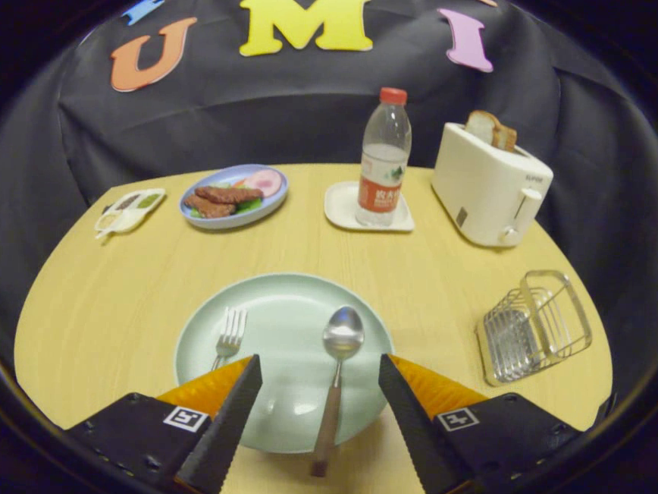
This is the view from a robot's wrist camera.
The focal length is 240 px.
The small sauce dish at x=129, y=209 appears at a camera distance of 391 millimetres.
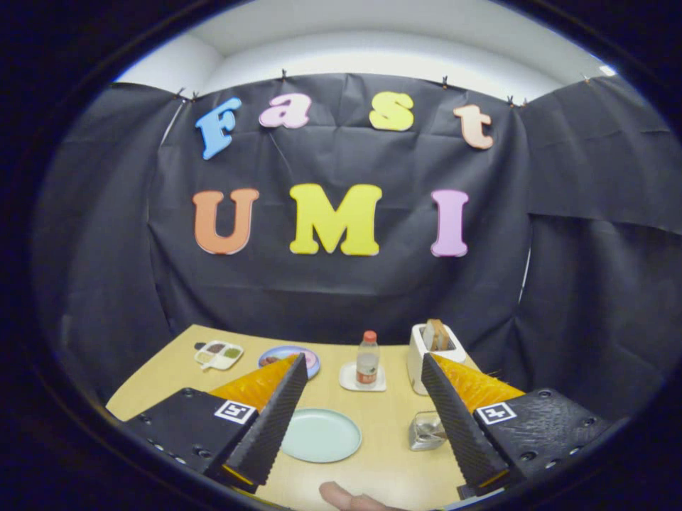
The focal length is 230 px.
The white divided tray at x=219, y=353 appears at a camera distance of 651 millimetres.
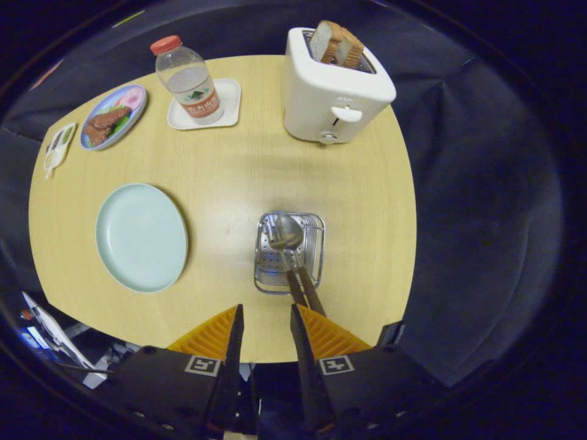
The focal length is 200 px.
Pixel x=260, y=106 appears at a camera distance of 304 millimetres.
